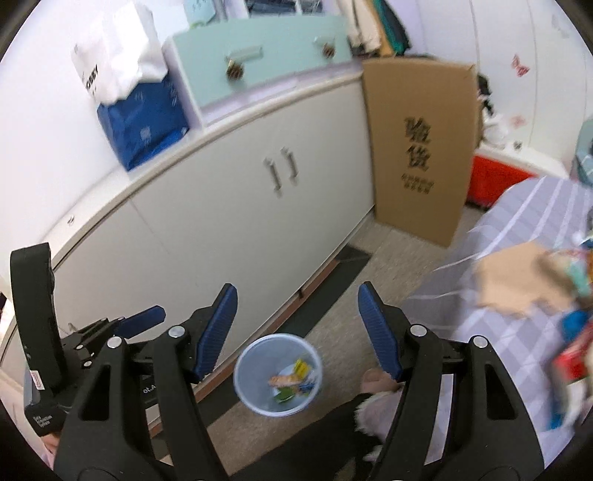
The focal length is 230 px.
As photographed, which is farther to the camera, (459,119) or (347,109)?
(347,109)

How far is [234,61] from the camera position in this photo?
0.49 meters

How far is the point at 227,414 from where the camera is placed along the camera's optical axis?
0.62 meters

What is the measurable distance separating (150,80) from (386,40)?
3.097ft

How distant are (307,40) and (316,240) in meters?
0.77

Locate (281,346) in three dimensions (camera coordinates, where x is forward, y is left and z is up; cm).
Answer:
(63.4, 4.9, -36.3)

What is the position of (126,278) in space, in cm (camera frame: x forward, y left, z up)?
(40.4, 39.0, -11.7)

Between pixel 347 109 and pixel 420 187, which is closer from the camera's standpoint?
pixel 347 109

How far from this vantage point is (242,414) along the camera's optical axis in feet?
2.03

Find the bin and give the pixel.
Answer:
(279, 374)

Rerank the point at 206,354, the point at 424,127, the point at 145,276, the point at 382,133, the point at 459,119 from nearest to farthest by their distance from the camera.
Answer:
the point at 206,354, the point at 145,276, the point at 459,119, the point at 424,127, the point at 382,133

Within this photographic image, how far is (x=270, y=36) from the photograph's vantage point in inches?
20.57

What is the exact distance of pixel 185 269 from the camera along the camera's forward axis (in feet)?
1.70

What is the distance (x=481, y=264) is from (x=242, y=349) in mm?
871

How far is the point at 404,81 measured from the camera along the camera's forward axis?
0.62 meters

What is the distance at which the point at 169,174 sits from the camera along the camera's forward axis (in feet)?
1.38

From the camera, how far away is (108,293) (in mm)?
373

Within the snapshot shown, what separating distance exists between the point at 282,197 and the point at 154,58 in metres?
0.56
